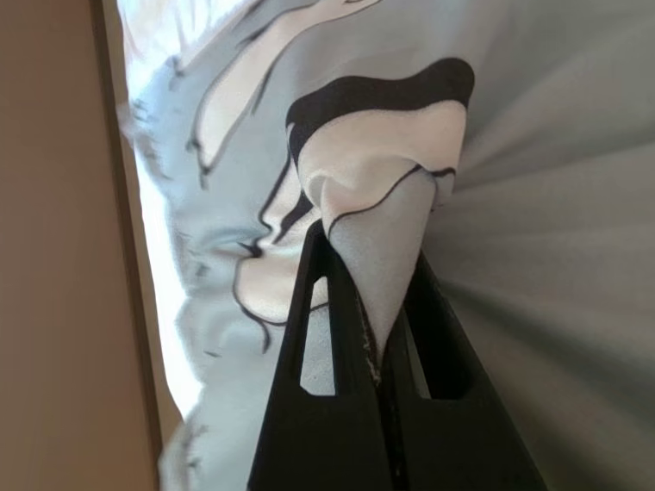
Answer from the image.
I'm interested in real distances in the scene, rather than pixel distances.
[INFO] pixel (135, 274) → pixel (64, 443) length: 0.54 metres
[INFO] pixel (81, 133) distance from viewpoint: 1.71 metres
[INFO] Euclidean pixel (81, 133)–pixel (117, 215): 0.27 metres
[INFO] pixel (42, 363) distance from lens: 1.46 metres
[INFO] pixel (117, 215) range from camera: 1.76 metres
